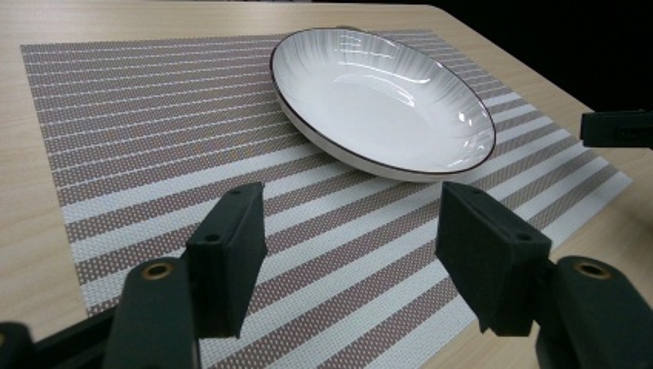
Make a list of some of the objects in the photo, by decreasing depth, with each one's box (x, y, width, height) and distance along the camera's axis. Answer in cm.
- white bowl: [270, 29, 226, 152], 29.3 cm
- striped placemat: [22, 31, 608, 336], 20.3 cm

